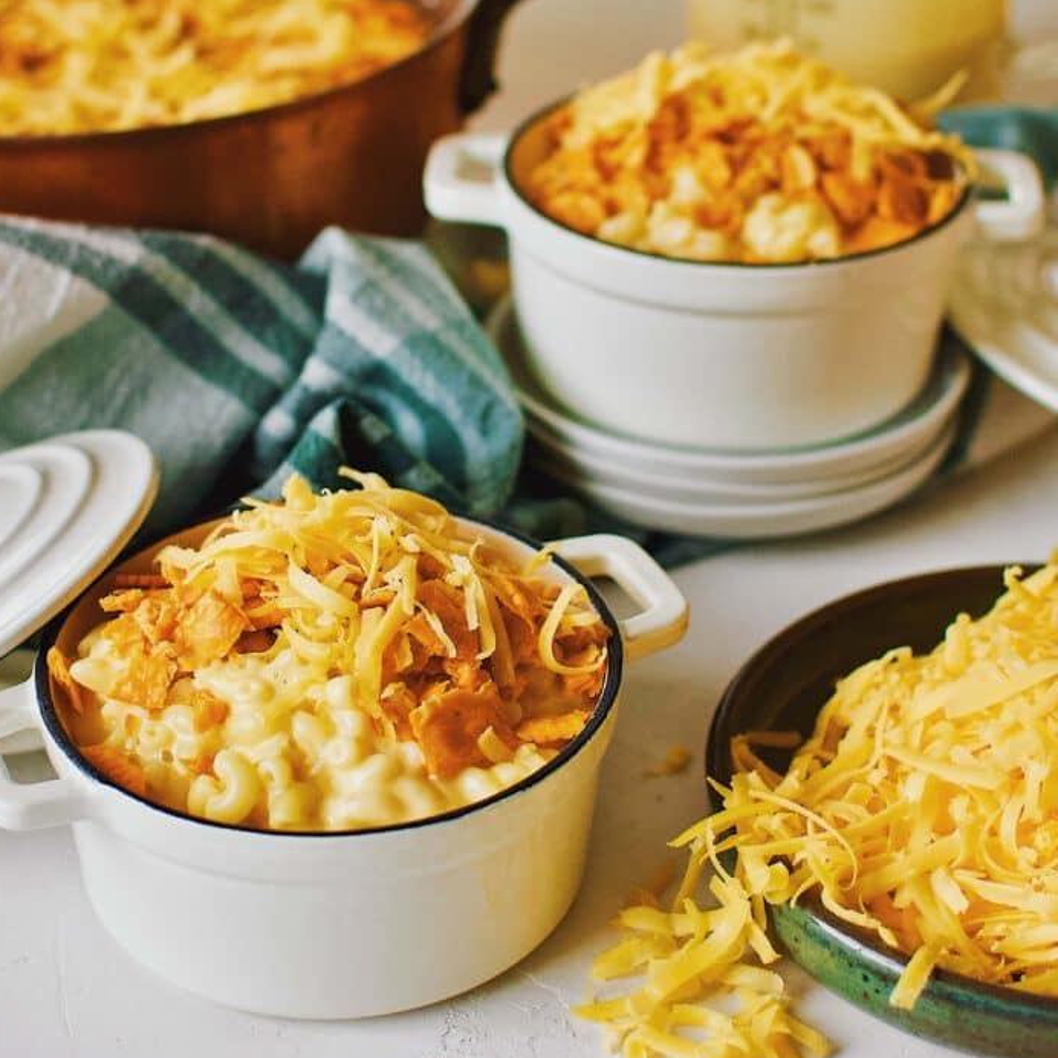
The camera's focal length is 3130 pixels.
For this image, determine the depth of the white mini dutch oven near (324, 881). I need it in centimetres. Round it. 63 centimeters
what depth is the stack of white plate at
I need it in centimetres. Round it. 78 centimeters
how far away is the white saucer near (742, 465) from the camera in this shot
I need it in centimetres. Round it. 78 centimeters
